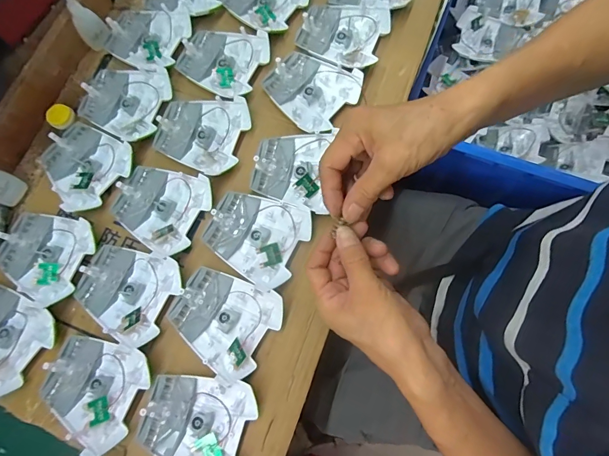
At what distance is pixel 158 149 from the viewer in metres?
0.441

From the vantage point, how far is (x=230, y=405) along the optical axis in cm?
36.1

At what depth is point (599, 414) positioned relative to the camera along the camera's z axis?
0.232 meters

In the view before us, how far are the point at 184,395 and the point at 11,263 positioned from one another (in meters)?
0.254

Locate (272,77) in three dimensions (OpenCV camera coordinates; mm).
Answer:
(-40, -191, 456)

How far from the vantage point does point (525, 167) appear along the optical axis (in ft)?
1.603

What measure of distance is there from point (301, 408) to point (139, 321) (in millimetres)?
192

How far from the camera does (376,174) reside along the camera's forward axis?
296 millimetres

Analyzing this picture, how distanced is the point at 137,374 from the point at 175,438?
73 mm

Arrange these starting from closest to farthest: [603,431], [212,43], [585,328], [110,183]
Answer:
[603,431] < [585,328] < [110,183] < [212,43]

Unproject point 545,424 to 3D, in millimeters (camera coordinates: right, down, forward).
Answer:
(186, 152, 279)

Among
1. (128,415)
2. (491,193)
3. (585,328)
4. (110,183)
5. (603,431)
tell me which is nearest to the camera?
(603,431)

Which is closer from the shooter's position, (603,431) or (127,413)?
(603,431)

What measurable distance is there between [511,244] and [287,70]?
1.097 ft

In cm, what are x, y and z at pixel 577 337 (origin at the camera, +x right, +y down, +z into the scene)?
(19.6, 7.9, 25.9)

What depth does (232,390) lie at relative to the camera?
359mm

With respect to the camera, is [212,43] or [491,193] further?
[491,193]

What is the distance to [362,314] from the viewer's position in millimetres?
293

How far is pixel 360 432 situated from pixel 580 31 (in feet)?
1.697

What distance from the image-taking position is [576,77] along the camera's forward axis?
313mm

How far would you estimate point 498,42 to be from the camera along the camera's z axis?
589mm

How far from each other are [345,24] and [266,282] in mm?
350
